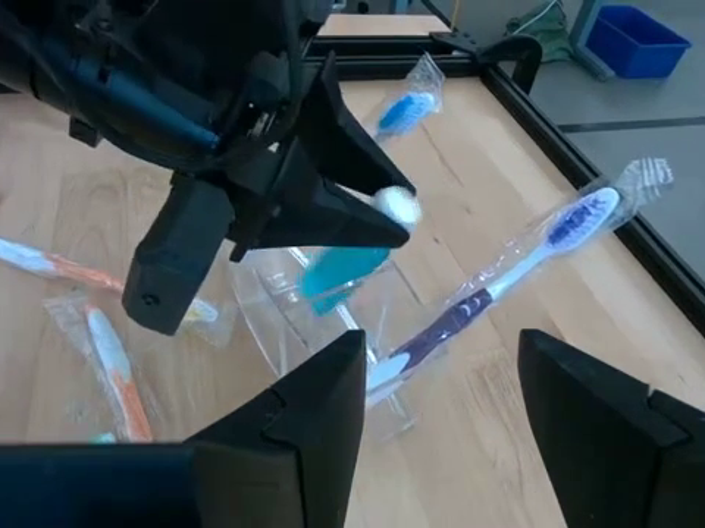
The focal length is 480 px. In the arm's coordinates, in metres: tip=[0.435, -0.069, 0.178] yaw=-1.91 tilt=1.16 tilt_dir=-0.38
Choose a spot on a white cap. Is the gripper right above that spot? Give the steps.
White cap: at (395, 203)
Spot straight below the gripper: below the image
Offset right in the image ≈ -0.006 m
Offset up in the image ≈ 0.122 m
Image right, in the arm's axes = (cos(yaw), sin(yaw)) = (cos(-1.91), sin(-1.91)) = (-0.333, -0.943)
Image up, in the arm's axes = (-sin(yaw), cos(yaw)) = (0.943, -0.333)
Move = offset right × image right + offset up × image up = -0.006 × (-0.333, -0.943) + 0.122 × (0.943, -0.333) = (0.117, -0.035) m
Target = tip + move = (0.435, -0.069) + (0.117, -0.035) = (0.552, -0.104) m
Length of the move = √(0.117² + (-0.035)²) = 0.122 m
Lined up (within 0.02 m)? 0.122 ≥ 0.02, so no
